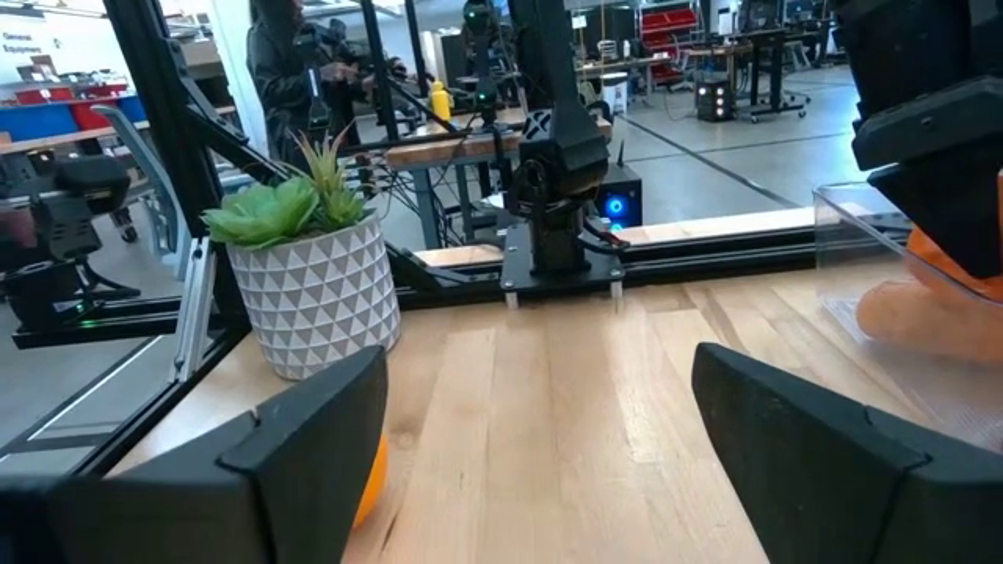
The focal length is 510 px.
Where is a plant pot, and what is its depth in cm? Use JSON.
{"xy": [315, 282], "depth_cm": 40.5}
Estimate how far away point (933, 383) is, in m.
0.308
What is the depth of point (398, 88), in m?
1.851
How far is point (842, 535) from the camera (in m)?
0.068
